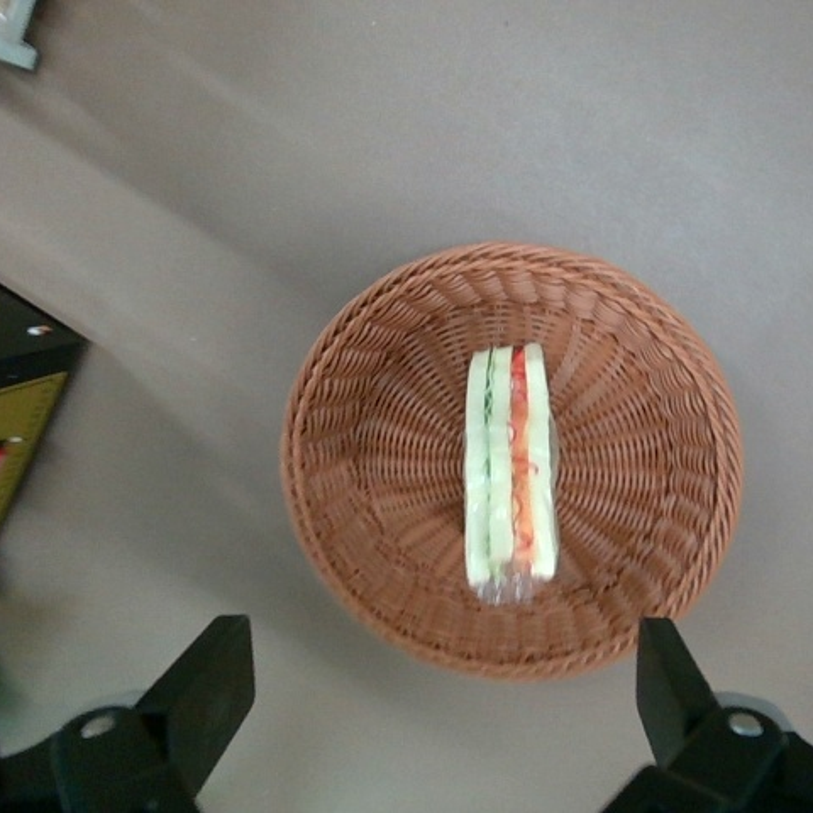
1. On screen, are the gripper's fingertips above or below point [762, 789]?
In the 2D image, the gripper's fingertips are above point [762, 789].
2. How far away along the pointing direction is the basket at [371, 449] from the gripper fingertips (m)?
Something like 0.305 m.
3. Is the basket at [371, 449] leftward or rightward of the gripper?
Going by the photo, left.
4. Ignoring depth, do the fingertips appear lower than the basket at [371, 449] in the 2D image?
Yes.
